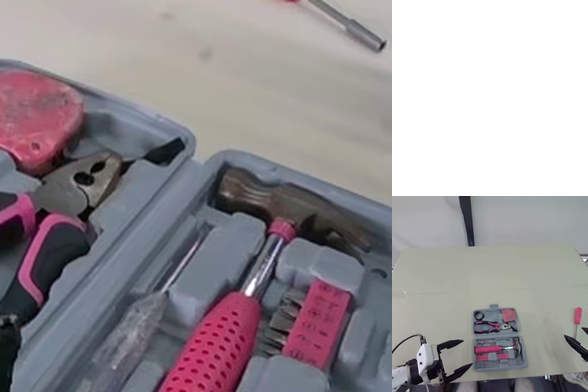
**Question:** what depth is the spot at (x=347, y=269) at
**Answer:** 0.280 meters

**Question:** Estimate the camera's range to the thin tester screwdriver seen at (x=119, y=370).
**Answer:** 0.227 meters

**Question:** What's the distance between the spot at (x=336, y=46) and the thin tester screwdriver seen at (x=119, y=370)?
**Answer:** 0.339 meters

